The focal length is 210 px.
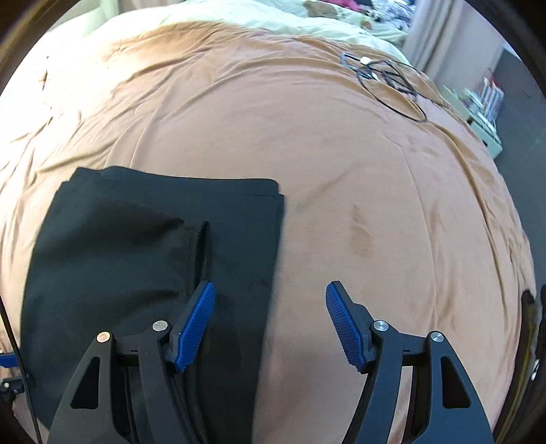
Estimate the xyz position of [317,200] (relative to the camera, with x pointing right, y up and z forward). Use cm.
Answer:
(4.3, 2.4, 18.7)

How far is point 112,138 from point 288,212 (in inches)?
10.01

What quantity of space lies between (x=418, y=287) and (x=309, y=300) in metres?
0.11

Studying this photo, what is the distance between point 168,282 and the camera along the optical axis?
5.47 inches

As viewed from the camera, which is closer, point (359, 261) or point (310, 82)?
point (359, 261)

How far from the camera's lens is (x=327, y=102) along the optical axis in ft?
0.89

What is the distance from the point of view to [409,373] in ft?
0.39

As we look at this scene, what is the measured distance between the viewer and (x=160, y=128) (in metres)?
0.22

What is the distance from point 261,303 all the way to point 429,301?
15.5cm

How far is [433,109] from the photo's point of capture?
36.5 cm

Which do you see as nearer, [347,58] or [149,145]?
[149,145]

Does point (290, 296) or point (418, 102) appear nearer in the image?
point (290, 296)

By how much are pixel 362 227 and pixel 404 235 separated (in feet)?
0.16

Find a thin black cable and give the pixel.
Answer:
[392,81]

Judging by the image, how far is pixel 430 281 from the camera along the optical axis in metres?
0.16

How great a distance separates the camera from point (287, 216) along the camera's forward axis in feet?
0.58

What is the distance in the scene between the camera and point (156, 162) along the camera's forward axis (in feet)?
0.64

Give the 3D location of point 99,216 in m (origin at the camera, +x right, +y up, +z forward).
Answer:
(-0.142, 0.009, 0.137)
